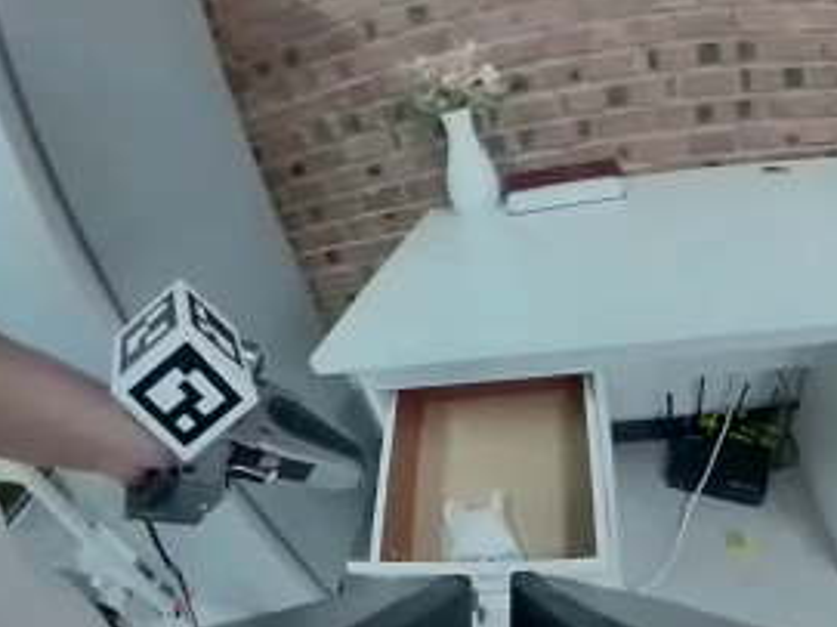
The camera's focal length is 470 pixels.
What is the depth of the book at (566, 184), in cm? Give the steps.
Physical size ≈ 23.5 cm
Endpoints: (503, 195), (622, 176)
Size in the image = sqrt((622 - 503)^2 + (195 - 176)^2) = 121 px
Distance = focal length * physical size / size in the image = 470 * 23.5 / 121 = 91.3 cm
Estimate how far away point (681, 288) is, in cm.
56.7
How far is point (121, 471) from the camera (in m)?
0.27
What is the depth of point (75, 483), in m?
0.91
